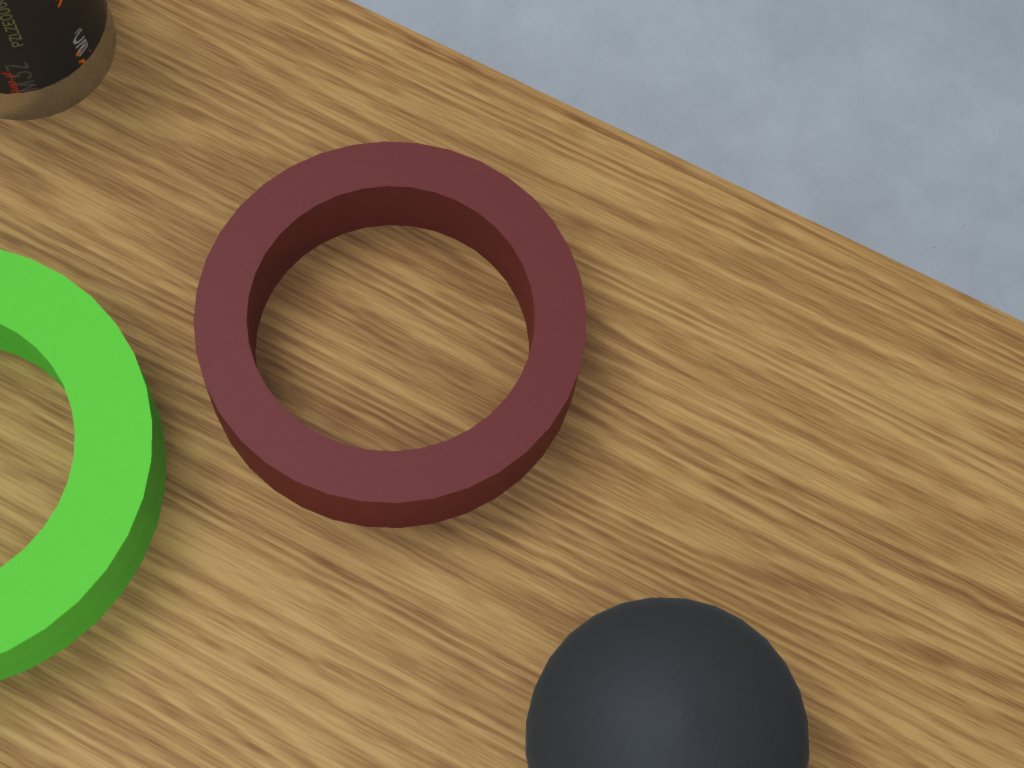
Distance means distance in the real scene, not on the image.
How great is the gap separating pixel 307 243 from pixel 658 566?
0.132 m

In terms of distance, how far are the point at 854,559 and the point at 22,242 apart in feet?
0.810

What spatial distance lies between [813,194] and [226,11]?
42.5 centimetres

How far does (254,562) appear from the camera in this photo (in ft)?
1.375

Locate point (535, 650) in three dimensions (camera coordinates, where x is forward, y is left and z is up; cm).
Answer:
(41.5, -0.6, -7.0)

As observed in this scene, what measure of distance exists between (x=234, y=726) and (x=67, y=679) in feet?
0.146

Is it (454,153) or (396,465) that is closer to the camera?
(396,465)

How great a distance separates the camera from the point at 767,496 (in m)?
0.433

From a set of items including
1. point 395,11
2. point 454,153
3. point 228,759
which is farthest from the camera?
point 395,11

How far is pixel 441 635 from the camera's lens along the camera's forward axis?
415 millimetres

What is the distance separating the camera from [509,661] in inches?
16.28

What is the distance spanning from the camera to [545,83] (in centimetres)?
84.1

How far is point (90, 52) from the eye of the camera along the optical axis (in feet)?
1.481

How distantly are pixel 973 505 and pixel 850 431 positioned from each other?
0.039 meters

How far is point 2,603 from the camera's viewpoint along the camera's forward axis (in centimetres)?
38.8

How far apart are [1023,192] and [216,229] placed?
522 mm

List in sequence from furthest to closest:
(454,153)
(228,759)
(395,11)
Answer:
1. (395,11)
2. (454,153)
3. (228,759)

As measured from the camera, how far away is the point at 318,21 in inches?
18.83

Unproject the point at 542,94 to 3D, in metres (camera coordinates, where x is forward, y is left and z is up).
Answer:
(0.473, -0.009, 0.086)

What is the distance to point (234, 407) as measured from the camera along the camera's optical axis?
0.409 metres

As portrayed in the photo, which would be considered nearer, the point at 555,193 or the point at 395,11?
the point at 555,193

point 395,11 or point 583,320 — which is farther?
point 395,11

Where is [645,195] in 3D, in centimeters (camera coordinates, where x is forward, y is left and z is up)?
(46.3, -3.9, 5.5)
